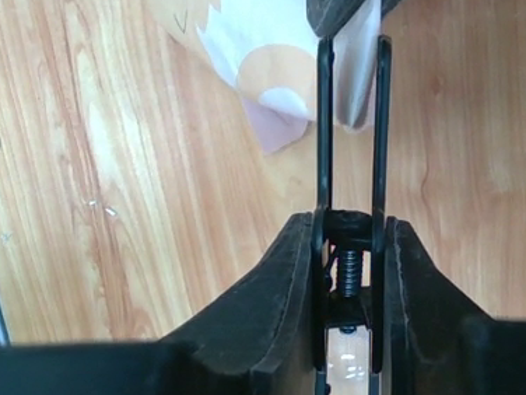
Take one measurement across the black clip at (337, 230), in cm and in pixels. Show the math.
Physical size ≈ 1.5 cm
Edges: (312, 230), (385, 231)
Apparent size = √((385 − 312)² + (231 − 230)²) = 73 px
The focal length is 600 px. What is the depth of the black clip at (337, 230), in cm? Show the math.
Depth = focal length × physical size ÷ apparent size = 600 × 1.5 ÷ 73 = 12.3 cm
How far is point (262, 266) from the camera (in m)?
0.105
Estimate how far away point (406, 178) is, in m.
0.347
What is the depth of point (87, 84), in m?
0.318
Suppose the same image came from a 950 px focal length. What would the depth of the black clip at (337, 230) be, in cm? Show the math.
Depth = focal length × physical size ÷ apparent size = 950 × 1.5 ÷ 73 = 19.5 cm
